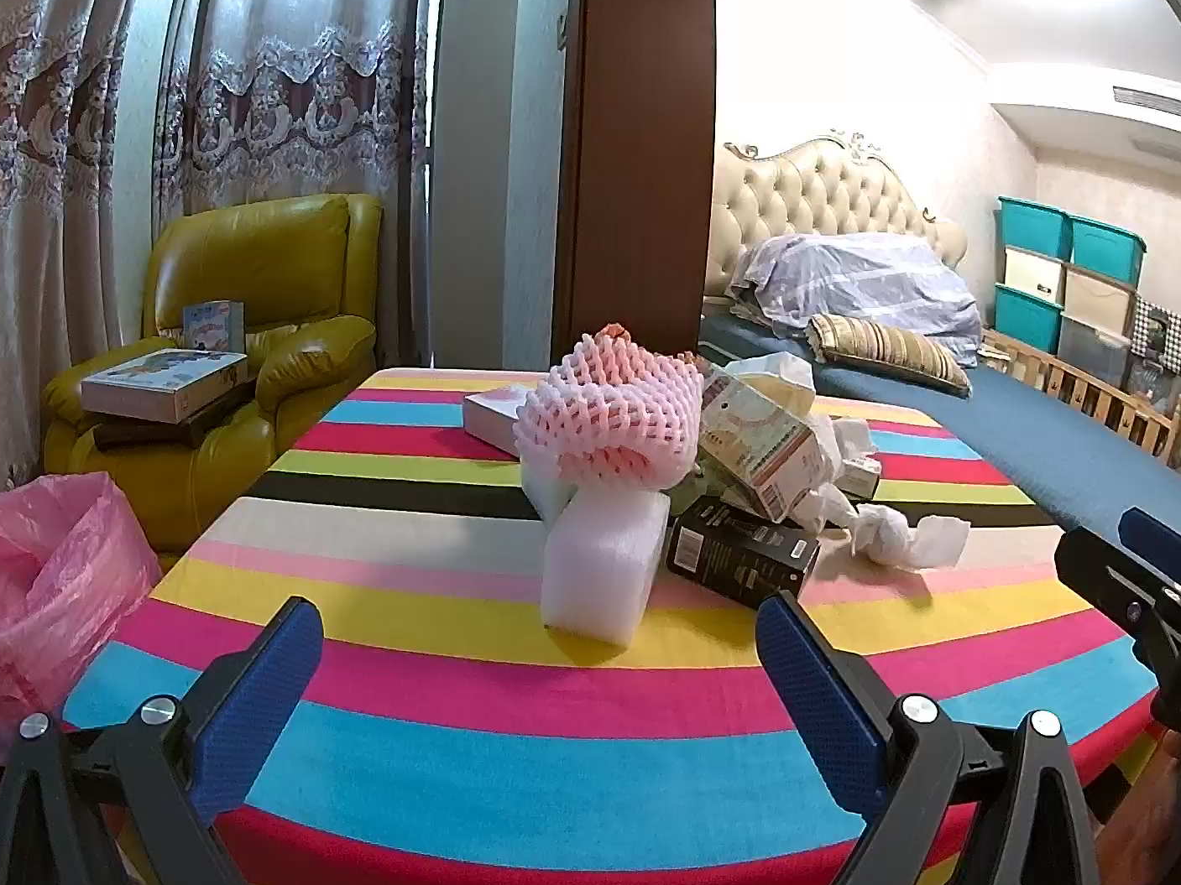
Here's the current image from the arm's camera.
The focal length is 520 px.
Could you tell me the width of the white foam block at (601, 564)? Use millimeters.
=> The true width of the white foam block at (601, 564) is 55 millimeters.
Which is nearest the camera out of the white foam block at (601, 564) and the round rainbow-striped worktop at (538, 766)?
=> From the camera's viewpoint, the closer of the white foam block at (601, 564) and the round rainbow-striped worktop at (538, 766) is the round rainbow-striped worktop.
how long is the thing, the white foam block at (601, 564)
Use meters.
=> The longest measurement of the white foam block at (601, 564) is around 0.08 meters.
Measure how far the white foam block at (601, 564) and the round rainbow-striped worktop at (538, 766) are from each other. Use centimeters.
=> The straight-line distance between the white foam block at (601, 564) and the round rainbow-striped worktop at (538, 766) is 10 centimeters.
